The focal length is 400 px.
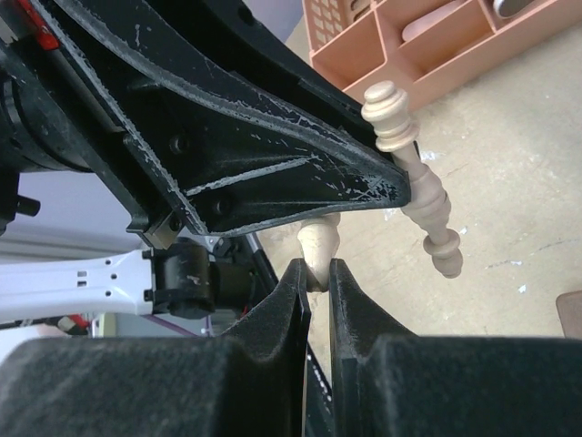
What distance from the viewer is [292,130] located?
0.125 metres

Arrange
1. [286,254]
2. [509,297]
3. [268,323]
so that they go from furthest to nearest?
[286,254] > [509,297] > [268,323]

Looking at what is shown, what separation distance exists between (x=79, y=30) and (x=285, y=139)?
0.065 m

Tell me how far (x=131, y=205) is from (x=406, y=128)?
10.3 centimetres

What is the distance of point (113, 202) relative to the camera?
74.4 centimetres

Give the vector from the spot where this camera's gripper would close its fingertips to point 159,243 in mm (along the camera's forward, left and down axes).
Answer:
(7, 61, -8)

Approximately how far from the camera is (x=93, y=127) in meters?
0.137

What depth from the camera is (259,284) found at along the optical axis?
0.535 metres

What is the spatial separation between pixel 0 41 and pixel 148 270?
352mm

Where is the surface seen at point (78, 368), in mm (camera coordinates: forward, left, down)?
(34, 17, 12)

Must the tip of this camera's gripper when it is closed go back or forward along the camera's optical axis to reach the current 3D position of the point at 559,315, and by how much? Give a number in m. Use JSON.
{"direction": "forward", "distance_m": 0.118}

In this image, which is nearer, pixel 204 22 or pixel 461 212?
pixel 204 22

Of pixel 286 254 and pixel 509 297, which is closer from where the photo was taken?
pixel 509 297

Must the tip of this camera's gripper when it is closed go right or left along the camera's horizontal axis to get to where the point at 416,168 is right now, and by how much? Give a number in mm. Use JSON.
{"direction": "right", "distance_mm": 33}

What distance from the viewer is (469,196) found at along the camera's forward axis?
355 mm

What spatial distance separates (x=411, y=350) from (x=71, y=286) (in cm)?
45.3

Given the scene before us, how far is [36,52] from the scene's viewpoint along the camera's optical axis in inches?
4.77

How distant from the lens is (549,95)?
0.317 metres

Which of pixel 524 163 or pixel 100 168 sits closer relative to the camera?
pixel 100 168

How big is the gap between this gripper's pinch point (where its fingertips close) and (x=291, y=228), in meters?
0.379

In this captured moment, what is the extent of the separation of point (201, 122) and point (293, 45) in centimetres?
50.5

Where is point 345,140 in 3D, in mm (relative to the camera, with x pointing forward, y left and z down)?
(127, -18, -25)

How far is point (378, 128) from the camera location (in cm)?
12.7

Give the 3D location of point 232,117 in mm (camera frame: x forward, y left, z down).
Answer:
(133, 19, -33)

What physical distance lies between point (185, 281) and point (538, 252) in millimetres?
353

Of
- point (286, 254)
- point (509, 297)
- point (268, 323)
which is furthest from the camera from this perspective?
point (286, 254)

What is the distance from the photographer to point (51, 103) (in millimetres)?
127
